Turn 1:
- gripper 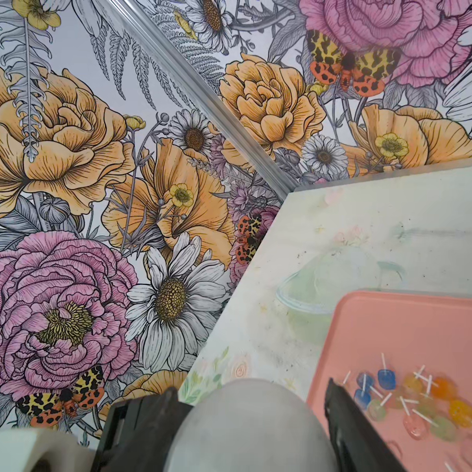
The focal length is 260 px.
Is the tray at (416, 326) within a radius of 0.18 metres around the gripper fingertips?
no
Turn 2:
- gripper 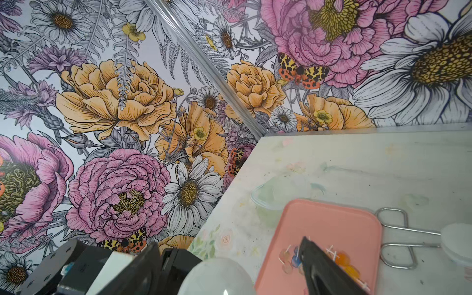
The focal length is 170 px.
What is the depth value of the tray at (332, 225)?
about 0.387 metres
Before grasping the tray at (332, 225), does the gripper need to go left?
no
